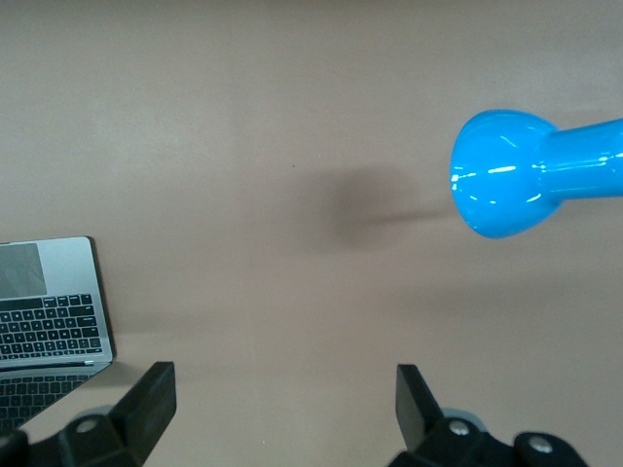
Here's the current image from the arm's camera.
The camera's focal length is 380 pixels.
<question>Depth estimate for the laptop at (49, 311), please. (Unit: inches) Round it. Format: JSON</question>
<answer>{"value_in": 24}</answer>
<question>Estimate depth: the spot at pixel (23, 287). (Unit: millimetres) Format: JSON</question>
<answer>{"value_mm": 594}</answer>
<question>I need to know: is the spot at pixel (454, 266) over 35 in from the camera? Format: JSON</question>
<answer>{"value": false}</answer>
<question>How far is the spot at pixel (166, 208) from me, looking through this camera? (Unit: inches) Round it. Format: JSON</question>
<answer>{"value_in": 23}</answer>
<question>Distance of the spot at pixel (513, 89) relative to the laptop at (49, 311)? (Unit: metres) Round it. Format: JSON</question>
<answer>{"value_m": 0.79}</answer>
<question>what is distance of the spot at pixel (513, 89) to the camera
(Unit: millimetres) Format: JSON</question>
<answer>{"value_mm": 532}</answer>
